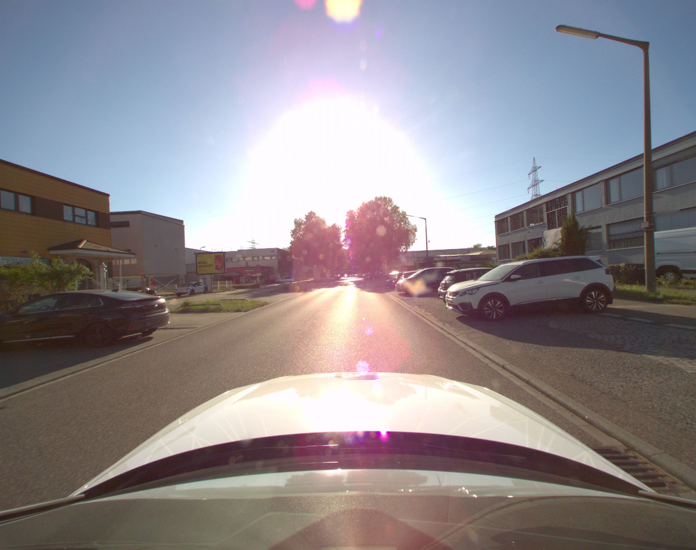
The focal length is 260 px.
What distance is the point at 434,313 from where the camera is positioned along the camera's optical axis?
9401mm

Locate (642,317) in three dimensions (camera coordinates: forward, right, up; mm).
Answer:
(6351, 7058, -1058)

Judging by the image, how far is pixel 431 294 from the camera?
16.2 meters

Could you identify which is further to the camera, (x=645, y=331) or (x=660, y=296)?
(x=660, y=296)

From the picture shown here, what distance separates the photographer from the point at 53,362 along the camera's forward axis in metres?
5.67

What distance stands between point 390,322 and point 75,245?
23.5m

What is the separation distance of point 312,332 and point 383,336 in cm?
199

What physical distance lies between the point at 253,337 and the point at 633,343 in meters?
8.05

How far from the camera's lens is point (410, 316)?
9494 mm

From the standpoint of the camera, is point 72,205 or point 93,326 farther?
point 72,205

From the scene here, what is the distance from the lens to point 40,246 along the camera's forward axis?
16765 millimetres

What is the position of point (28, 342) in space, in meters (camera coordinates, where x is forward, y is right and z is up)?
(6.55, -8.16, -1.70)

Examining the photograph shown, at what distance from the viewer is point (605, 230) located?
1869cm

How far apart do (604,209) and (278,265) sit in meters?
58.7

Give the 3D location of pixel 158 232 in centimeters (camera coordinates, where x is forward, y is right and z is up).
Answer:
(3136, -2347, 481)

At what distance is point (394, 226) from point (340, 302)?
5592 cm

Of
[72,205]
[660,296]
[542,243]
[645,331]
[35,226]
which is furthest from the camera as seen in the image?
[542,243]

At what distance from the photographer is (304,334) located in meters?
6.88

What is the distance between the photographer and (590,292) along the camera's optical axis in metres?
7.29

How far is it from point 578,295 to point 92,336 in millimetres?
13028

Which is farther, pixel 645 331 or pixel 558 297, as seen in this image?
pixel 558 297

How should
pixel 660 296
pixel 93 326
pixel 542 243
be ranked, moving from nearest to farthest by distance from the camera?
pixel 93 326 → pixel 660 296 → pixel 542 243

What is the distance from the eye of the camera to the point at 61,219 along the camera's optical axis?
709 inches
